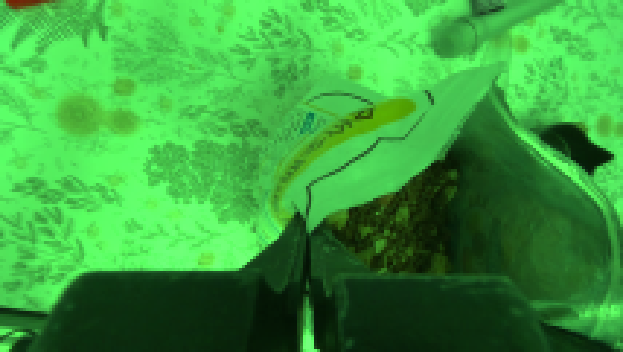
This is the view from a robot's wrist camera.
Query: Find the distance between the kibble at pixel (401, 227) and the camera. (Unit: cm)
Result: 27.2
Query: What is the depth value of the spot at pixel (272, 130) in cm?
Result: 39.4
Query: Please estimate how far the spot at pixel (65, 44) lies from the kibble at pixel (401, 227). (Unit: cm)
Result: 38.9
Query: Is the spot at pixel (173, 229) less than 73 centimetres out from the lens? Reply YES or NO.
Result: YES
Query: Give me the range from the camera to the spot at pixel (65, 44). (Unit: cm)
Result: 33.0
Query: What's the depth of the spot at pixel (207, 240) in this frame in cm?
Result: 39.0
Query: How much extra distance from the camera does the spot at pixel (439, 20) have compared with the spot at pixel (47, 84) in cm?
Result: 10.6
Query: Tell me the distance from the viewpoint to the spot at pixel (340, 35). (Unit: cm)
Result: 40.3
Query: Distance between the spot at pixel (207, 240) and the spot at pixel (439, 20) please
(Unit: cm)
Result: 43.0
